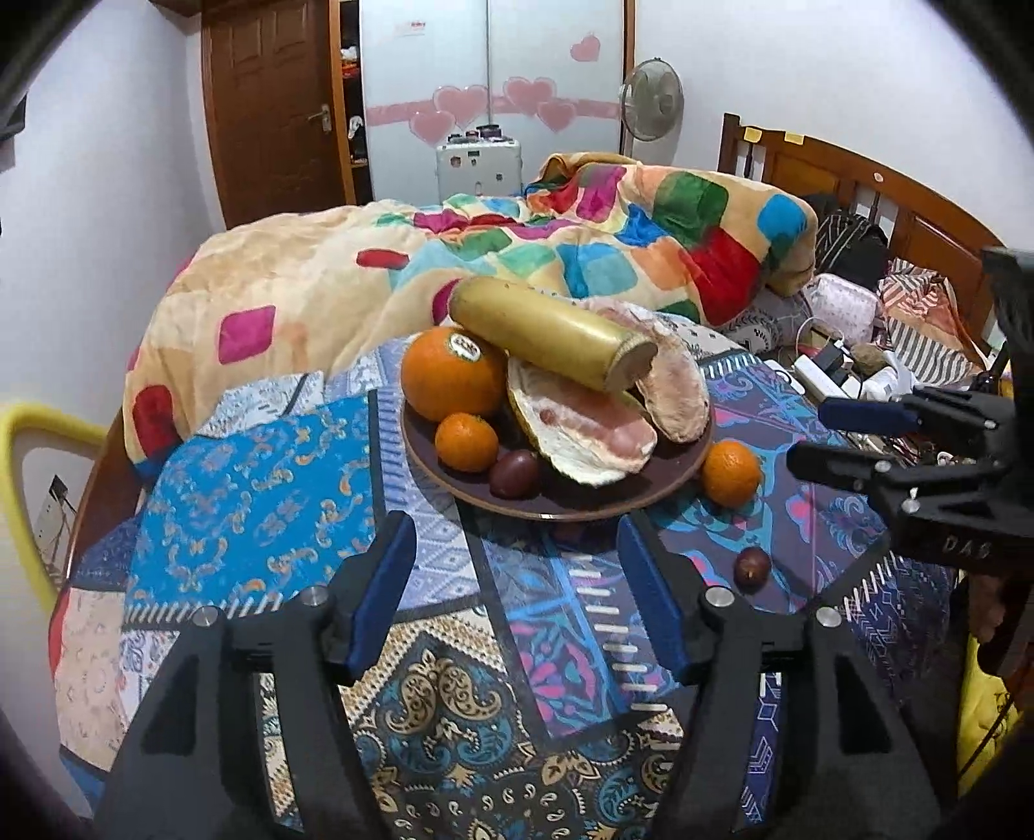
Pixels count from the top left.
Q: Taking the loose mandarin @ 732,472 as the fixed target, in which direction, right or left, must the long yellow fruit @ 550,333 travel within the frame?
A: right
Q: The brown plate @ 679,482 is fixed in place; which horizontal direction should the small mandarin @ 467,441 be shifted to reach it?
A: right
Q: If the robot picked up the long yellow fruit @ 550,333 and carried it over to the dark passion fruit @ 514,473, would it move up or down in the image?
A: down
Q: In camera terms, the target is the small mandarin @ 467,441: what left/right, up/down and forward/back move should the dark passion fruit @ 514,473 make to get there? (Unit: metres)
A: left 0.023m, up 0.015m and forward 0.010m
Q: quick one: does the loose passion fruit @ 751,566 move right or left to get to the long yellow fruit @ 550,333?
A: left
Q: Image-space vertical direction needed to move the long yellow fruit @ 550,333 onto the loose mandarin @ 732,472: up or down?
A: down
